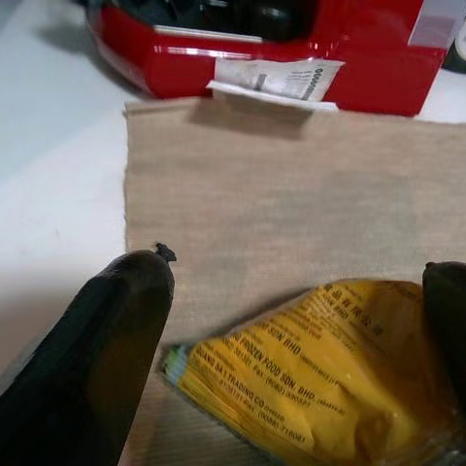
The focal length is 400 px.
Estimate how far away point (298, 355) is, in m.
0.100
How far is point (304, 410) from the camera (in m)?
0.093
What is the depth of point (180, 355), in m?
0.114
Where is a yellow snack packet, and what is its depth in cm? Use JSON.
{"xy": [339, 388], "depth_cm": 9.2}
